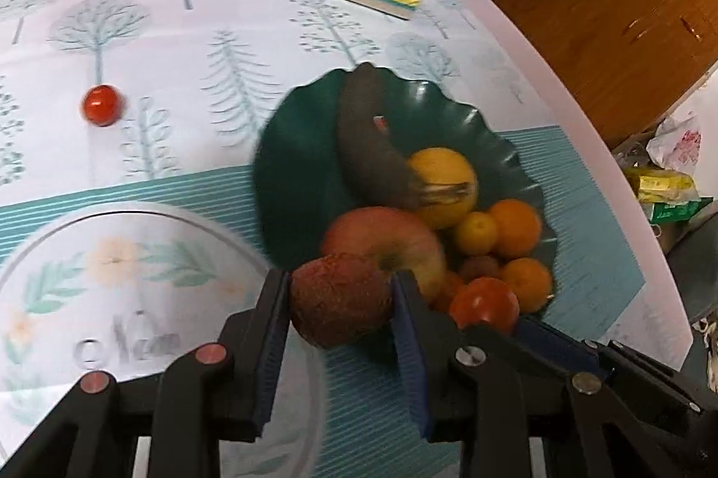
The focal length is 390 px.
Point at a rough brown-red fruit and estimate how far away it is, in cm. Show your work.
Pixel: (341, 299)
Edges: (326, 255), (351, 340)
Span in the image = √((351 − 326)² + (340 − 255)²) = 89 px
Actual span ≈ 2.6 cm
Depth = focal length × actual span ÷ span in the image = 390 × 2.6 ÷ 89 = 11.4 cm
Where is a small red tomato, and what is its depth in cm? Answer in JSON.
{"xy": [486, 299], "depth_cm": 13.5}
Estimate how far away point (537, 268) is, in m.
0.24
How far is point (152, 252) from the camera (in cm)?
20.4
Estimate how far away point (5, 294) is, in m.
0.15
